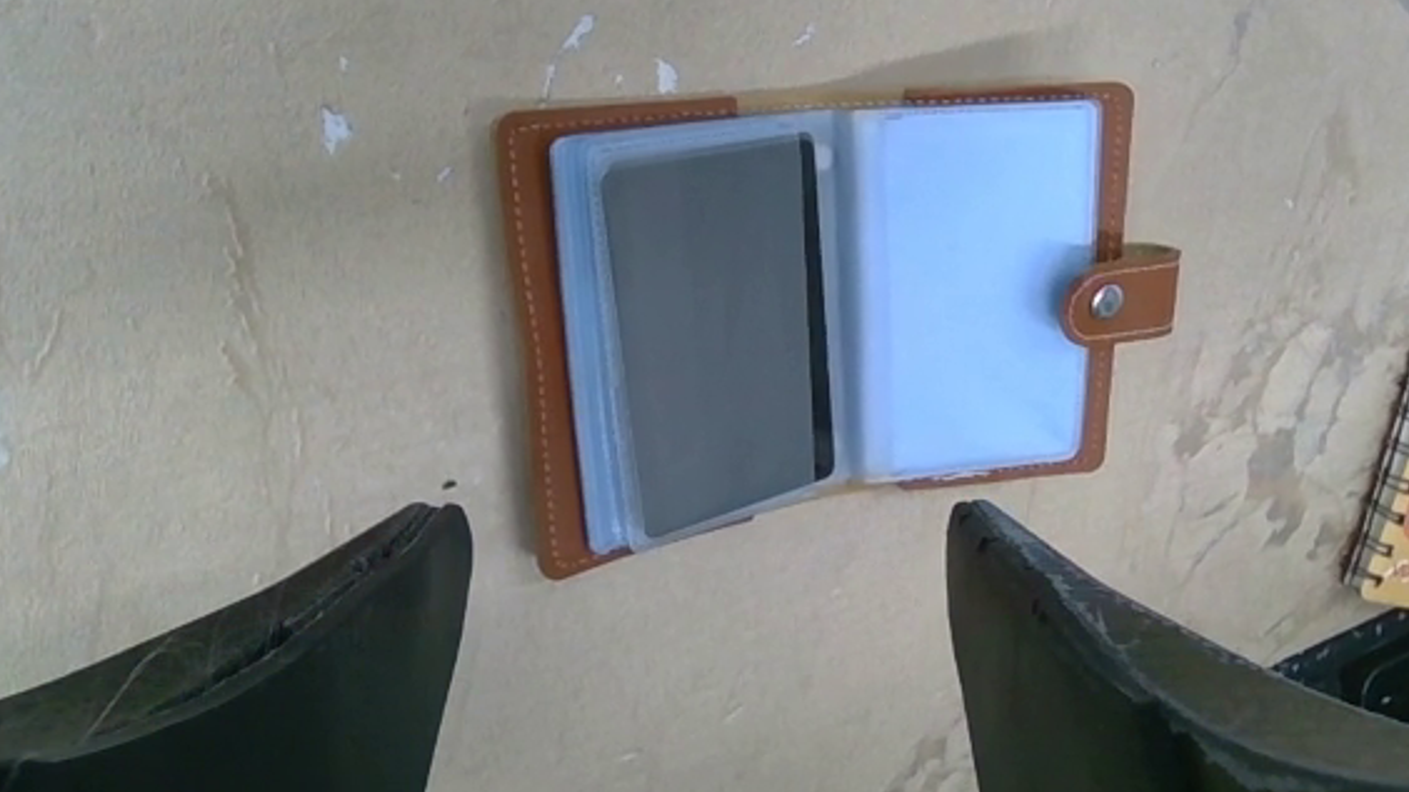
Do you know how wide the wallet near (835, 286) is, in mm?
Just about 99 mm.
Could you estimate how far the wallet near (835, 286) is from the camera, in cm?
Estimated at 26.1 cm.
